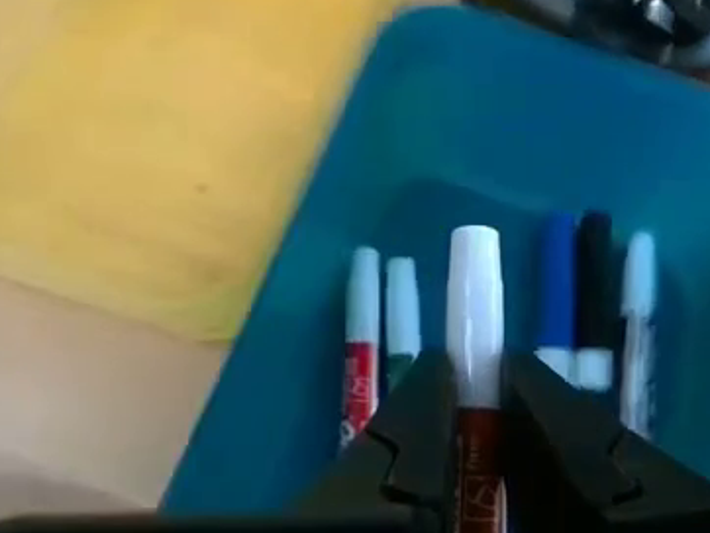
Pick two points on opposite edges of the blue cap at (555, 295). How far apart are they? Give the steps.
Real size ≈ 4.2 cm
Edges: (555, 345), (557, 214)
Size in the image = √((557 − 555)² + (345 − 214)²) = 131 px
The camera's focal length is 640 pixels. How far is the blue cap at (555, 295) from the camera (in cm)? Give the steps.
Distance = focal length × real size / size in the image = 640 × 4.2 / 131 = 20.5 cm
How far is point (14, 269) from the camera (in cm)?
18.3
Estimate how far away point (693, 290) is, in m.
0.206
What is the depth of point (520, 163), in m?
0.200
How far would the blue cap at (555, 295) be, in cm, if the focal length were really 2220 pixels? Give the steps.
Distance = focal length × real size / size in the image = 2220 × 4.2 / 131 = 71.2 cm
